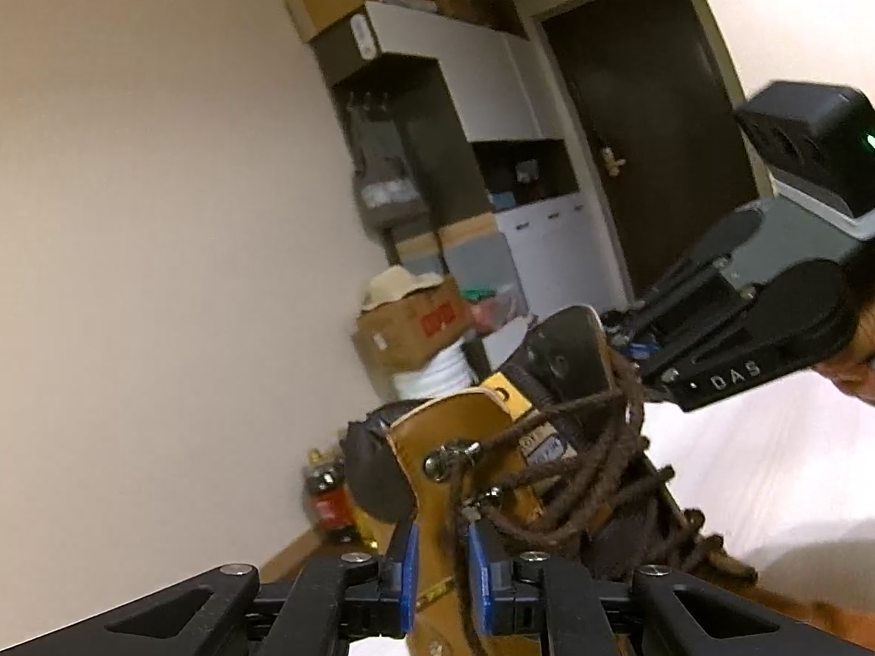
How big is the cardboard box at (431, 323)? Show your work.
Actual span ≈ 47.1 cm
Edge pixels: (368, 350), (467, 308)
Span in pixels = sqrt((467 - 368)^2 + (350 - 308)^2) = 108 px
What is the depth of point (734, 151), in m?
2.71
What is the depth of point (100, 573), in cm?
142.5
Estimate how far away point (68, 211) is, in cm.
138.7
